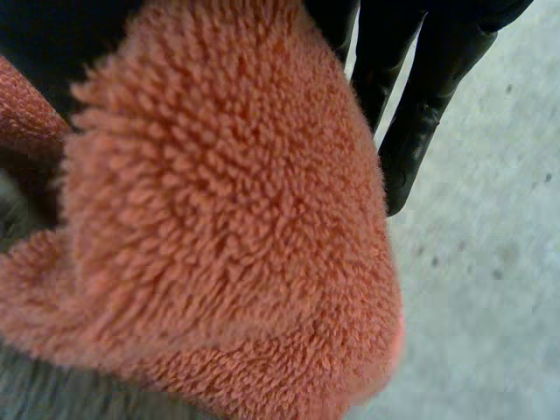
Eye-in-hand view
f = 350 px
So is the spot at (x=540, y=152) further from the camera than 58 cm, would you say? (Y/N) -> N
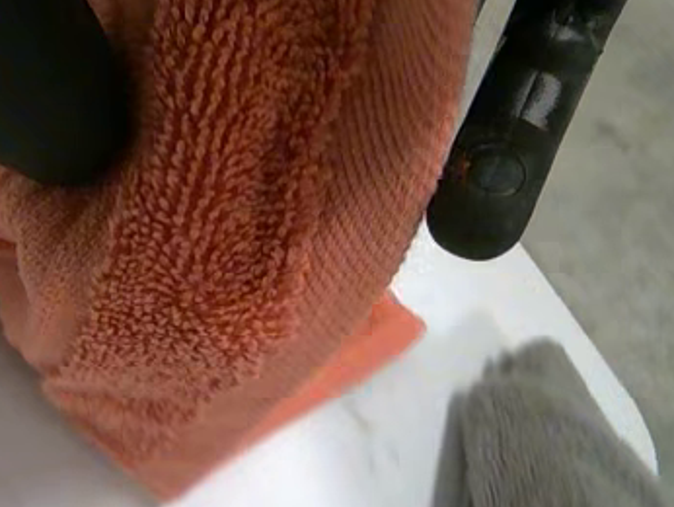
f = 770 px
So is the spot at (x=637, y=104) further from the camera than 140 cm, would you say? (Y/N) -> N
